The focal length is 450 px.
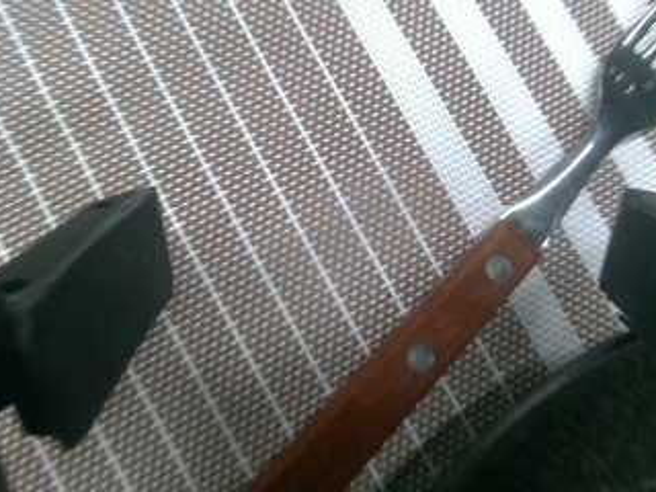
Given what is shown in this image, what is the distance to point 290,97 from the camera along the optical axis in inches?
4.42

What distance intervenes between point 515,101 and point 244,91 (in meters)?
0.070

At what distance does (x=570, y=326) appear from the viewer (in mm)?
108

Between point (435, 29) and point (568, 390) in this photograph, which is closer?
point (568, 390)

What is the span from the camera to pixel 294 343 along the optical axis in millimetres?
107

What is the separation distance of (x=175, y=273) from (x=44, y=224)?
3.2cm

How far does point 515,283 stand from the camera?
8.7 cm

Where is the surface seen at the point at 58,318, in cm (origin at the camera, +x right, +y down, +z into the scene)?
(-3.6, 1.0, 6.2)

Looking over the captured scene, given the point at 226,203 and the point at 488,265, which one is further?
the point at 226,203

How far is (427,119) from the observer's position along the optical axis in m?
0.112

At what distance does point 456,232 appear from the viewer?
11.0cm

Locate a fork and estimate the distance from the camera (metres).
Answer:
[458, 308], 0.086 metres

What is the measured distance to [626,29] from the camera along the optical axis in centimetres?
11.7

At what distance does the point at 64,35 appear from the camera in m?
0.112

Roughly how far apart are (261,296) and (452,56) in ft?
0.258

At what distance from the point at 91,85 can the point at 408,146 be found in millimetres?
79

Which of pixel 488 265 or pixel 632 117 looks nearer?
pixel 488 265

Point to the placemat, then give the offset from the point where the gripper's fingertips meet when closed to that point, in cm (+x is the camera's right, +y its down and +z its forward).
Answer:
[232, 206], offset (-3.5, -0.5, 0.2)

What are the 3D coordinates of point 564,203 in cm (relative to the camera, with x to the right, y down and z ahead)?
(6.1, -1.1, 11.0)
